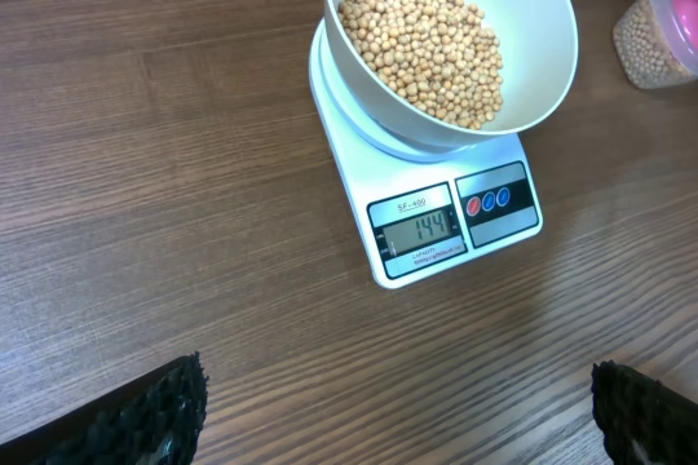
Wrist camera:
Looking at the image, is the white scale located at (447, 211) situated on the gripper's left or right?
right

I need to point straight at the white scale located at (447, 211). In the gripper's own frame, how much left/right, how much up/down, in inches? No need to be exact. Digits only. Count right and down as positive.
(1, 2)

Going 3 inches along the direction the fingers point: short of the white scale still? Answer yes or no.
yes

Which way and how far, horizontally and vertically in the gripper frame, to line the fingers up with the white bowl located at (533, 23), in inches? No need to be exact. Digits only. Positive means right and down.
(3, -3)

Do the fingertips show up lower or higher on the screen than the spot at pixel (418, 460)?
higher

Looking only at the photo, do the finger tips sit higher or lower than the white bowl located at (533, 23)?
lower

